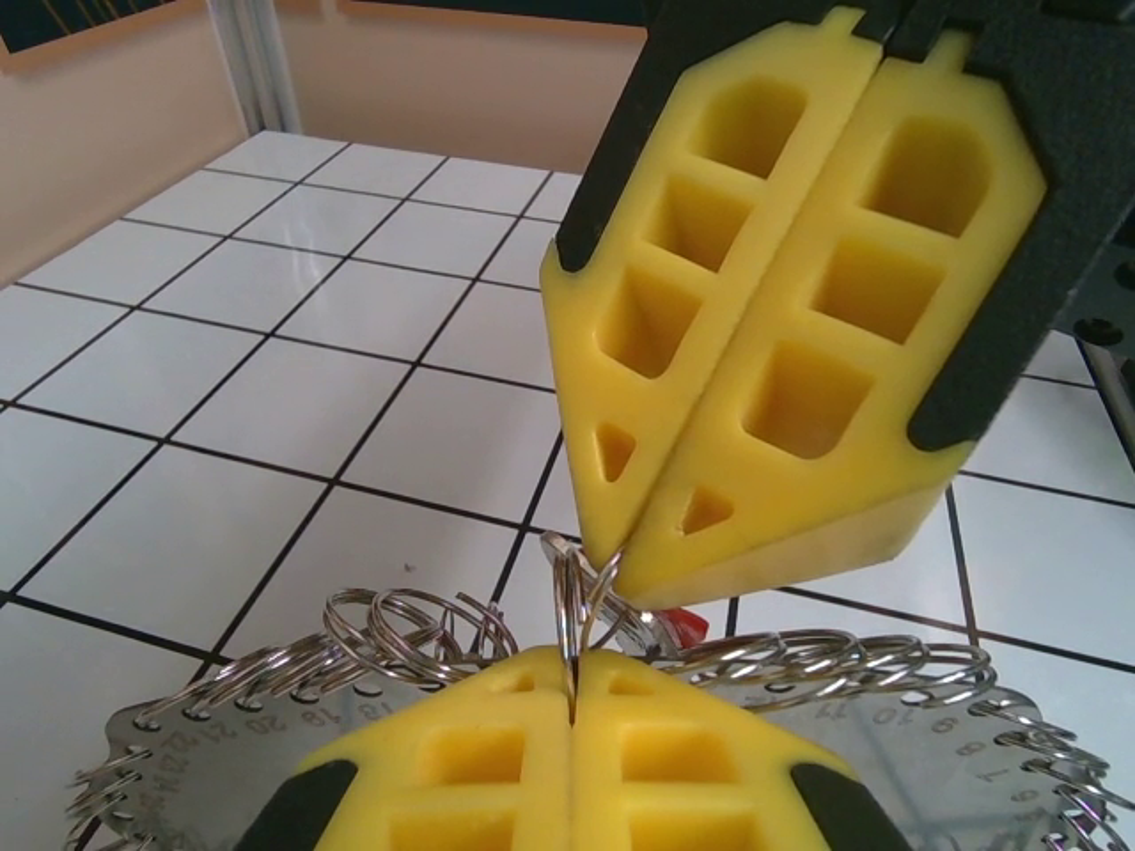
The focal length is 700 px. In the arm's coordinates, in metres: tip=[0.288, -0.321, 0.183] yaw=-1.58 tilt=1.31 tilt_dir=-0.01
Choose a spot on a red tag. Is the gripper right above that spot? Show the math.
Red tag: at (692, 628)
Going straight down, the gripper lands at: (574, 684)
Error right in the picture ~ 0.053 m
Error up in the picture ~ 0.117 m
Picture right, in the arm's axes = (cos(yaw), sin(yaw)) = (cos(-1.58), sin(-1.58)) = (-0.009, -1.000)
Picture up, in the arm's axes = (-sin(yaw), cos(yaw)) = (1.000, -0.009)
Move = error right * picture right + error up * picture up = 0.053 * (-0.009, -1.000) + 0.117 * (1.000, -0.009) = (0.117, -0.054) m
Target = tip + move = (0.288, -0.321) + (0.117, -0.054) = (0.405, -0.375) m
Distance to move = sqrt(0.117**2 + (-0.054)**2) = 0.129 m
Lined up (within 0.02 m)? 0.129 >= 0.02, so no
